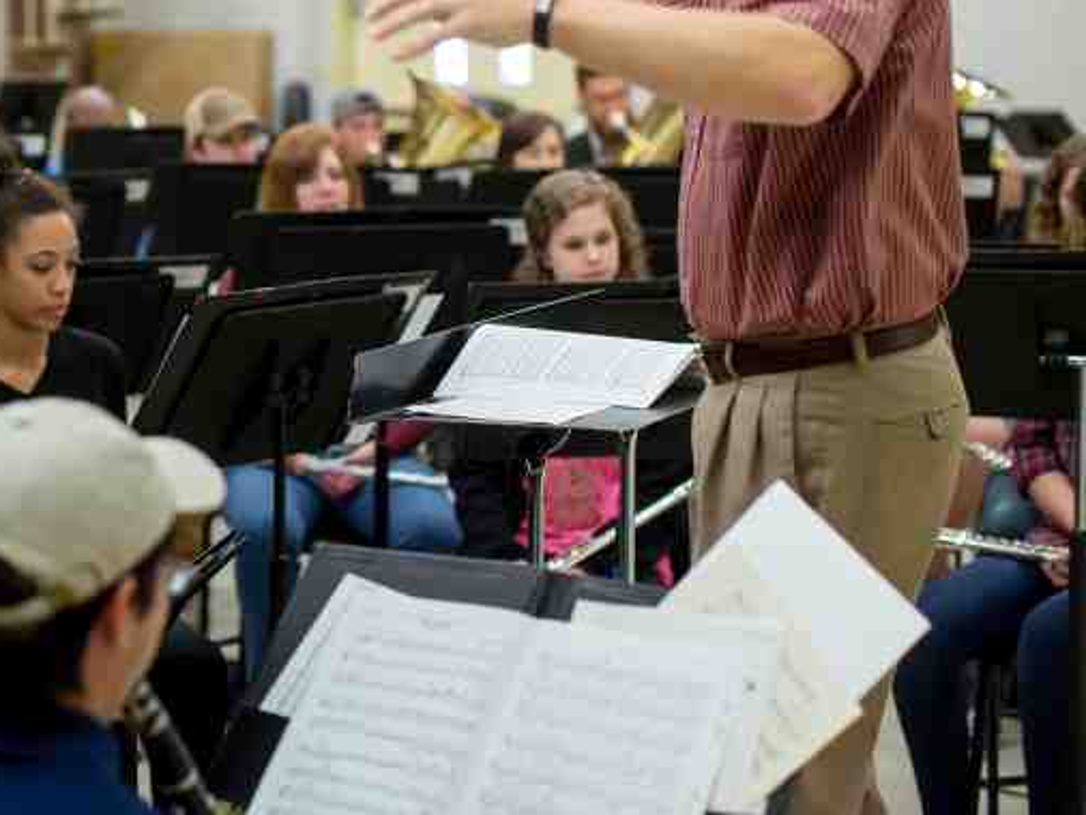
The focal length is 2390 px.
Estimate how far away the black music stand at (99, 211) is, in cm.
762.5
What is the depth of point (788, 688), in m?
2.22
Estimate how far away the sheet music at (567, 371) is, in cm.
322.9
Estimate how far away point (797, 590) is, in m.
2.24
